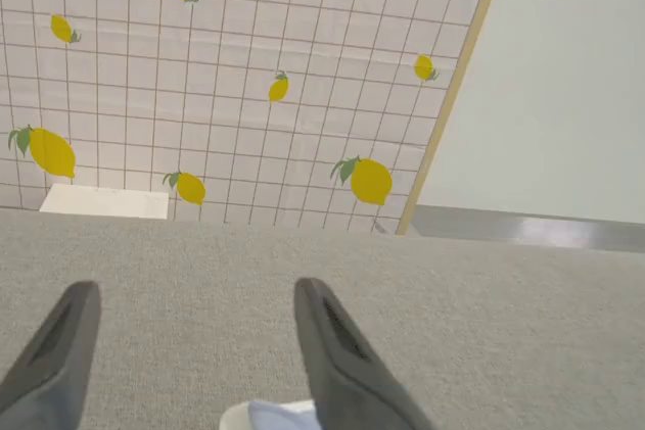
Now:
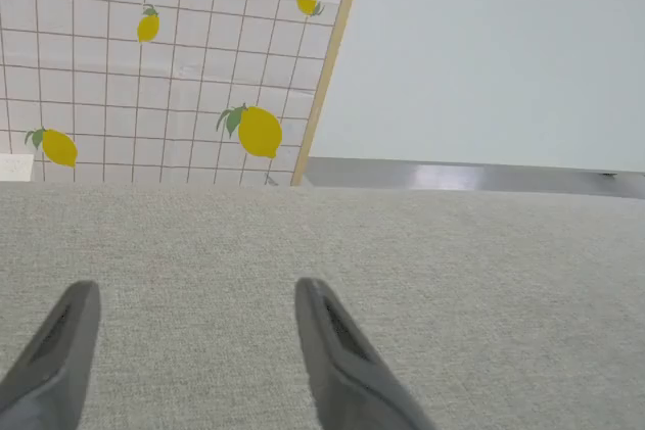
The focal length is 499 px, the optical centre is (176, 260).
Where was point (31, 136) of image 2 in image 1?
[168, 177]
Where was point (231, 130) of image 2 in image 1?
[344, 178]
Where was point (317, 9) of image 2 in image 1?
[432, 75]
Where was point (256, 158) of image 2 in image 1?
[365, 205]
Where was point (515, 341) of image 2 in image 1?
[601, 368]
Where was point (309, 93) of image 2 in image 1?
[420, 148]
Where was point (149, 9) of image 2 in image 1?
[281, 75]
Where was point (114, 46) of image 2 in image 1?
[248, 105]
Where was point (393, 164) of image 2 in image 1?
[500, 216]
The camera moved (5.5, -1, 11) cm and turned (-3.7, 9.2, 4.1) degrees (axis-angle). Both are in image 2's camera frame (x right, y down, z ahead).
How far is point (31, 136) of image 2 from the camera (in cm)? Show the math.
In image 1: (168, 177)
Lens distortion: small
Corrected for the turn = (168, 177) rotated by (3.7, -9.2, -4.1) degrees = (79, 145)
Disparity in x = 79 − 31 = 48 px
Pixels from centre = 79 − 176 = -97 px
Depth = (focal length × move right − pixels from centre × move ahead) ÷ disparity = (499 × 5.5 − (-97) × 11) ÷ 48 = (2744.5 − (-1067)) ÷ 48 = 3811.5 ÷ 48 = 79.4 cm
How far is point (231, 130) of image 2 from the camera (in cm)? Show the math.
In image 1: (344, 178)
Lens distortion: small
Corrected for the turn = (344, 178) rotated by (3.7, -9.2, -4.1) degrees = (253, 140)
Disparity in x = 253 − 231 = 22 px
Pixels from centre = 253 − 176 = 77 px
Depth = (focal length × move right − pixels from centre × move ahead) ÷ disparity = (499 × 5.5 − 77 × 11) ÷ 22 = (2744.5 − 847) ÷ 22 = 1897.5 ÷ 22 = 86.2 cm
